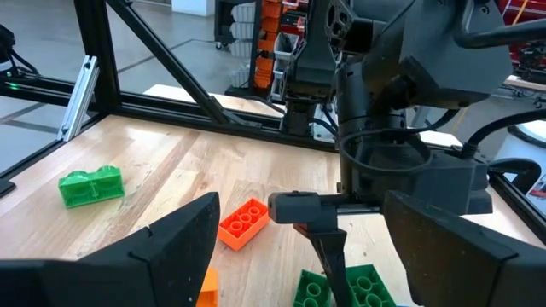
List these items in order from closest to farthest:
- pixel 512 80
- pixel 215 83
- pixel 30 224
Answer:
pixel 30 224 < pixel 512 80 < pixel 215 83

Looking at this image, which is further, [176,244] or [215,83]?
[215,83]

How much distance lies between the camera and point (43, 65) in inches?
99.19

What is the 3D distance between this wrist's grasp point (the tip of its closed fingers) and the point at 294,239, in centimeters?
23.7

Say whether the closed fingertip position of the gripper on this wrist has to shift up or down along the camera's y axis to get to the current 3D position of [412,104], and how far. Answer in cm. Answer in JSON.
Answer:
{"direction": "up", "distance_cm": 5.1}

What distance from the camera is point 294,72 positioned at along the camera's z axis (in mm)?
432

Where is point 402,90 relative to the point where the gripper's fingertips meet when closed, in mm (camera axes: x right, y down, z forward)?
(70, -59, 64)

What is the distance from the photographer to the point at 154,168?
40.8 cm

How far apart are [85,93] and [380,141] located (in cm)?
47.5

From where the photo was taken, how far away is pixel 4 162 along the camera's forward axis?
37.4 centimetres

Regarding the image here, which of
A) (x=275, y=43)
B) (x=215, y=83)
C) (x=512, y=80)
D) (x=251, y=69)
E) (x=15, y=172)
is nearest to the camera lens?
(x=15, y=172)

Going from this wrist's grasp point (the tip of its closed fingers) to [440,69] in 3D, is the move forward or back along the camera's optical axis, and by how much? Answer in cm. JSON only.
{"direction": "forward", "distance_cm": 3.7}

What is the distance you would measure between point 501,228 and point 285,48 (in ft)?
6.841

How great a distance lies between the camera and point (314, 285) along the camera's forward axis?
0.260 meters

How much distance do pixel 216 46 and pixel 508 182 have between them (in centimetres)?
415.9

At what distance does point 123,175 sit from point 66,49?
3.531 m

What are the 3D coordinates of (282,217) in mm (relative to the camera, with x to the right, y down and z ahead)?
(6, 44, 195)

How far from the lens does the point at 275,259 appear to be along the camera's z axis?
0.996ft

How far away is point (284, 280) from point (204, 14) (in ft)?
18.428

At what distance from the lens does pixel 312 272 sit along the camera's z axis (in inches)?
10.61

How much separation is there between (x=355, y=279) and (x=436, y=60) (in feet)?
0.611

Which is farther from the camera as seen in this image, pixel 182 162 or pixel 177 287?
pixel 182 162

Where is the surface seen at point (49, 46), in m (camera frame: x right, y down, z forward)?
(-2.442, -1.176, 2.957)

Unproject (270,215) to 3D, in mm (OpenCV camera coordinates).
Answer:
(-3, 45, 207)

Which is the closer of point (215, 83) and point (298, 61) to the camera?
point (298, 61)

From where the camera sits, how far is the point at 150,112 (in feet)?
1.696

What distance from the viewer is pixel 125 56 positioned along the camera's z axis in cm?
327.0
